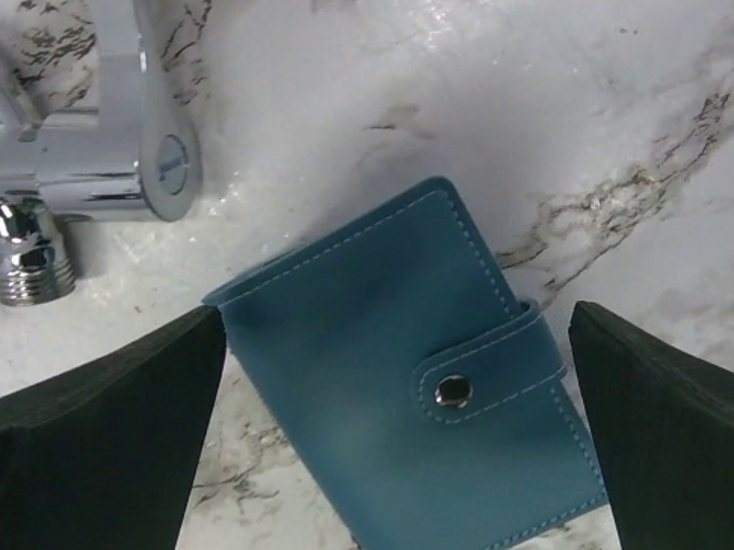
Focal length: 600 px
Tell me how far the end effector's fingertips are from the chrome tap fitting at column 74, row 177.
[A] 8.5 cm [B] 1.9 cm [C] 4.0 cm
Answer:
[A] 8.5 cm
Tell me how far the end effector's fingertips are from the blue card holder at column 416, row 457.
[A] 2.6 cm [B] 1.6 cm [C] 4.2 cm
Answer:
[C] 4.2 cm
